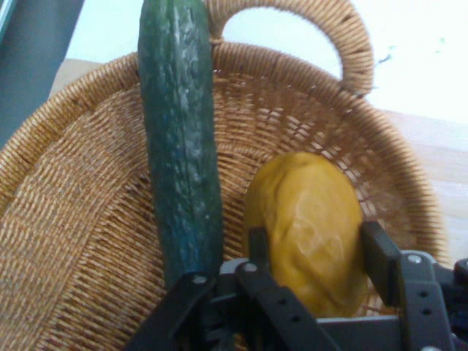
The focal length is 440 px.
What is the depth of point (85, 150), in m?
0.303
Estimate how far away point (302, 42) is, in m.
0.343
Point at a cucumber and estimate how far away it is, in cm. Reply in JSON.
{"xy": [174, 47], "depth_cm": 23.0}
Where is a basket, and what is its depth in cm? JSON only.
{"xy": [82, 281], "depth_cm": 30.6}
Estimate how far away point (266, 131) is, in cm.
31.2
